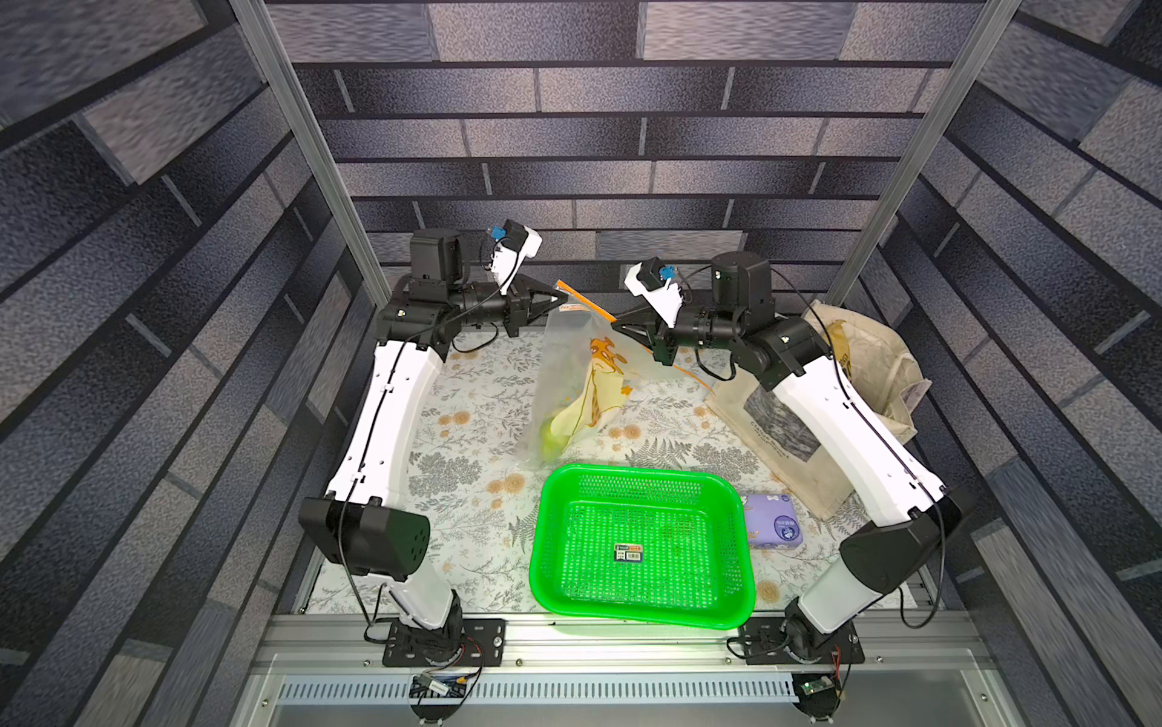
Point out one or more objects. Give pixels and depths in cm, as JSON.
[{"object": "purple tissue pack", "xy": [773, 520], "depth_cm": 82.8}, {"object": "green plastic basket", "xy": [668, 544], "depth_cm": 86.2}]
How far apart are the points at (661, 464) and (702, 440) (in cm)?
11.7
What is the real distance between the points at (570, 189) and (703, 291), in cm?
45.5
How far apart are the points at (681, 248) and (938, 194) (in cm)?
50.5
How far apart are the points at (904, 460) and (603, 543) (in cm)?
56.5
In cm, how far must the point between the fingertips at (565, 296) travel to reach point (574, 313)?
3.1
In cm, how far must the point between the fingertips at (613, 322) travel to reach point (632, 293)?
10.1
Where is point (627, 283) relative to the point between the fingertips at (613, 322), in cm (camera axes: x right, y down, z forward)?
1.1, -4.1, -10.1
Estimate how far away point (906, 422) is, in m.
0.690
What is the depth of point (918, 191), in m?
0.901
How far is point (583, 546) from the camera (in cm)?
86.0
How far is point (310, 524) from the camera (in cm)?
43.0
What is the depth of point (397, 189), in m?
0.957
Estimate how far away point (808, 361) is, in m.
0.492
